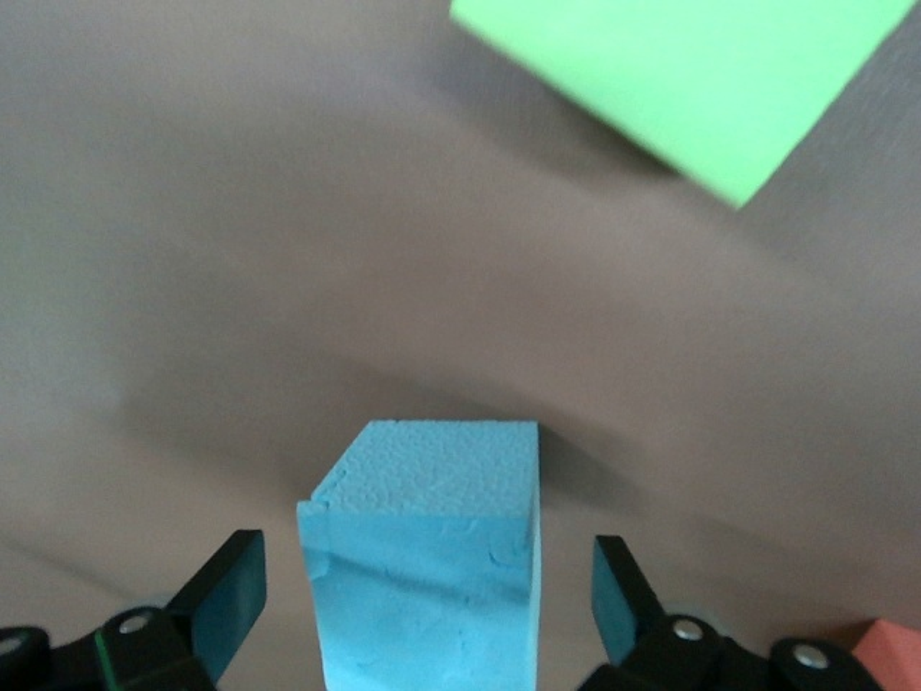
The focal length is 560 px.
(1) Shove the orange block seen at (887, 648) away from the green block seen at (717, 85): does it go left or right in this picture?
Solution: right
(2) For a narrow frame that holds only half the photo, left or right, which half should go in so the green block seen at (717, 85) is included?
Solution: right
(3) Suppose a depth sensor's output is colored so far things are bright and near things are dark. Which of the light blue block seen at (420, 529) or the green block seen at (717, 85) shows up darker?
Solution: the green block
(4) With depth measured from the camera, does `depth(the green block seen at (717, 85)) > depth(the light blue block seen at (420, 529))` hold?
Solution: no
(5) If this shot were printed on clear film and looked at from the back, would the orange block seen at (887, 648) appear on the right or left of the light blue block seen at (420, 529)?
Solution: left
